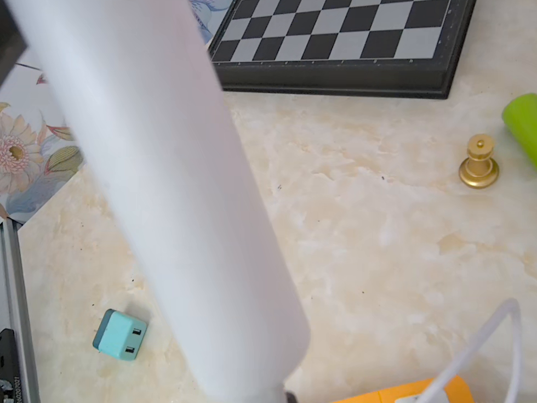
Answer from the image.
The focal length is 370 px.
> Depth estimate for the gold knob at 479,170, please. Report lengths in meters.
0.298 meters.
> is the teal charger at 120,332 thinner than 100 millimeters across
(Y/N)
Y.
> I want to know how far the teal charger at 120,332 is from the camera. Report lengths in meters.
0.395 meters.
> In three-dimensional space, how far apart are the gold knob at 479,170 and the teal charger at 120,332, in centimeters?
37.5 centimeters.
